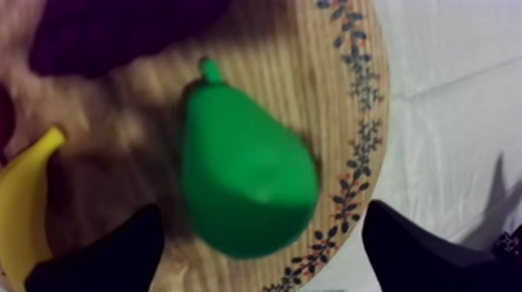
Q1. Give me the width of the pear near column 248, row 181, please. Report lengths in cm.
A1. About 7.4 cm.

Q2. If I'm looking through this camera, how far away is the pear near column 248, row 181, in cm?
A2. About 12.3 cm.

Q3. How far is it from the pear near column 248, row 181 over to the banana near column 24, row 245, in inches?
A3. About 5.3 in.

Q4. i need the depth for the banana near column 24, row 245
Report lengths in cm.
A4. About 12.4 cm.

